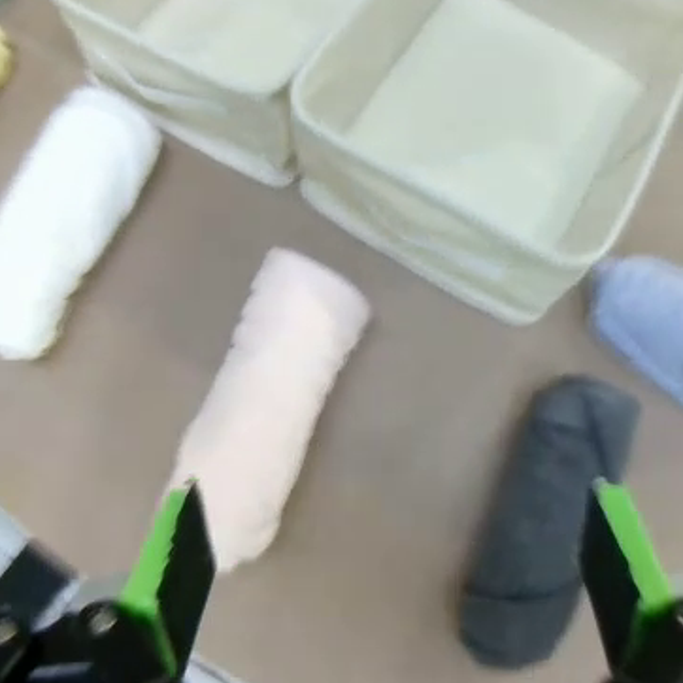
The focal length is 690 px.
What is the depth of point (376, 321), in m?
0.52
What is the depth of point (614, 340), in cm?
50.9
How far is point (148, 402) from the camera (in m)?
0.50
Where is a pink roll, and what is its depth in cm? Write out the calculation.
Pixel: (265, 404)
Edge pixels: (208, 390), (312, 436)
Size in pixels = √((312 − 208)² + (436 − 390)²) = 114 px
Physical size ≈ 7.6 cm
Depth = focal length × physical size / size in pixels = 690 × 7.6 / 114 = 46.0 cm
